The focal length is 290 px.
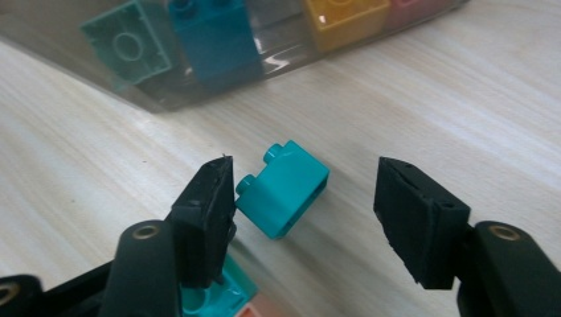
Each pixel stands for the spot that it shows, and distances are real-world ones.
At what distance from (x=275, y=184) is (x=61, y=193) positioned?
124 millimetres

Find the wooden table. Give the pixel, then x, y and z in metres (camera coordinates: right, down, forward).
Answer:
[412,93], at (0.064, -0.031, 0.138)

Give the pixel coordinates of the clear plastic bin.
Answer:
(164, 86)

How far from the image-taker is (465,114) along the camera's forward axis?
133 mm

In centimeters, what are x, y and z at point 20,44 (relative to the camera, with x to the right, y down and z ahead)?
(-7.3, -3.2, 8.1)

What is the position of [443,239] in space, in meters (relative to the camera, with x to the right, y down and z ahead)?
(0.038, 0.019, 0.067)

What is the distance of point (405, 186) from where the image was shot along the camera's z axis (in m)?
0.077

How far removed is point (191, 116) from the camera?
5.89 inches

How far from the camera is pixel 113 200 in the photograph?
143 mm

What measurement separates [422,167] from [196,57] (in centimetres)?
10.7

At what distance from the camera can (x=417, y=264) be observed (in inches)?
2.85

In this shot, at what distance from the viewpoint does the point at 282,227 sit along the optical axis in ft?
0.334

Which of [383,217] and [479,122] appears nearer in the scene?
[383,217]

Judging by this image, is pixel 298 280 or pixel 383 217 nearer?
pixel 383 217

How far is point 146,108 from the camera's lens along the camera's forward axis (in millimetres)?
135

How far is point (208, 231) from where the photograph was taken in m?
0.070

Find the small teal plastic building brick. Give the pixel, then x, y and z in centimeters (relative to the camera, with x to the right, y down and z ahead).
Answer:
(287, 189), at (0.3, 1.0, 9.6)

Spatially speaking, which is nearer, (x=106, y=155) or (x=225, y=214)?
(x=225, y=214)

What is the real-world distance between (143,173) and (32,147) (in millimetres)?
70

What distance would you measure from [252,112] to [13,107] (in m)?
0.141
